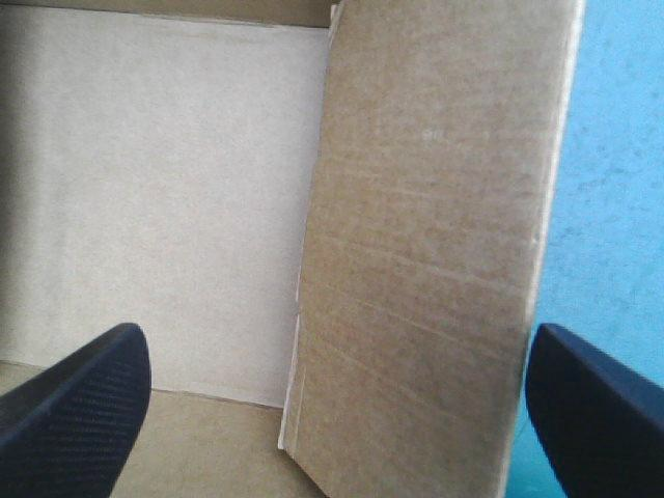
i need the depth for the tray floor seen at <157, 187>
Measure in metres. 0.249 m
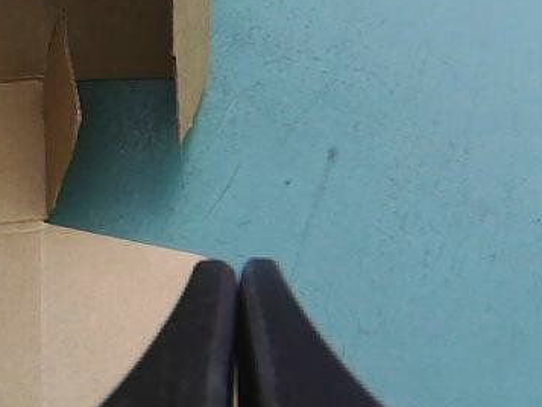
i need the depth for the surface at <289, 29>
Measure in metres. 0.519 m
